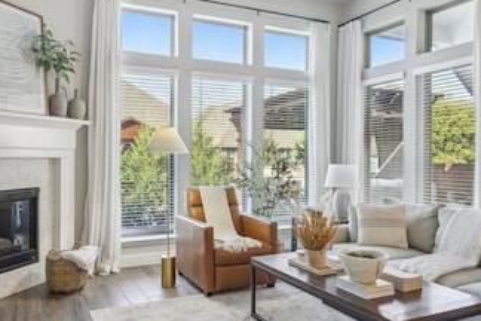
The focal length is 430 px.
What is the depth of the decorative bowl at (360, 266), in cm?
247.3
